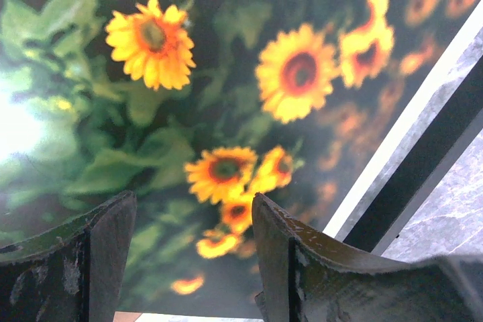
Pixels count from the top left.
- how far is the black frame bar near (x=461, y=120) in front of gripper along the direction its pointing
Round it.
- about 9 cm
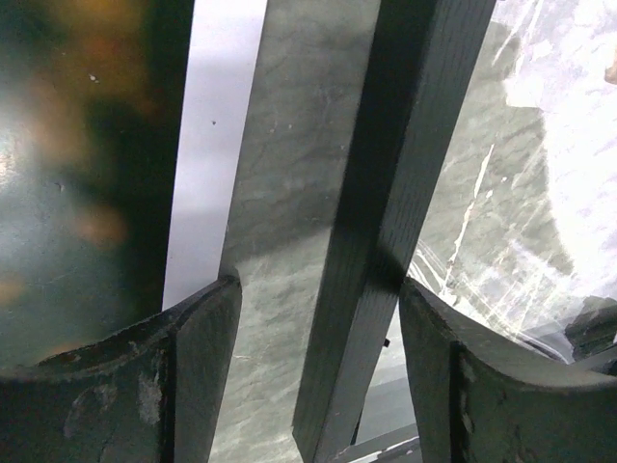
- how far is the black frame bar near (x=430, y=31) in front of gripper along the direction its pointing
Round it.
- about 3 cm
